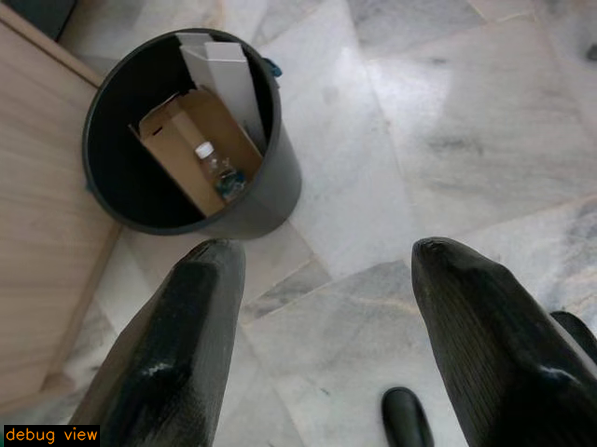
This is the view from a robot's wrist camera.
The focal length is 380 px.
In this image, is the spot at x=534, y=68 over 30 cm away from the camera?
yes
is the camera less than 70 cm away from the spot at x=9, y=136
yes
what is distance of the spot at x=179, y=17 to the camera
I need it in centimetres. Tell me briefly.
The depth of the spot at x=179, y=17 is 92 cm.
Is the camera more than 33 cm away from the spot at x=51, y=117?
yes
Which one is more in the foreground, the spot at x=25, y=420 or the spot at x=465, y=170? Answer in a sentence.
The spot at x=25, y=420 and the spot at x=465, y=170 differ in depth, and the closer of them is the spot at x=465, y=170.
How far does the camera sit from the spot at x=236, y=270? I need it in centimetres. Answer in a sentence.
From the viewpoint of this photo, the spot at x=236, y=270 is 9 cm away.
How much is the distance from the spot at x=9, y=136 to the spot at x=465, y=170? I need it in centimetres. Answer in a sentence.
The actual distance between the spot at x=9, y=136 and the spot at x=465, y=170 is close to 71 cm.
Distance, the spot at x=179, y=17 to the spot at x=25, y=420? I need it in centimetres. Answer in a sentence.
The distance of the spot at x=179, y=17 from the spot at x=25, y=420 is about 99 cm.
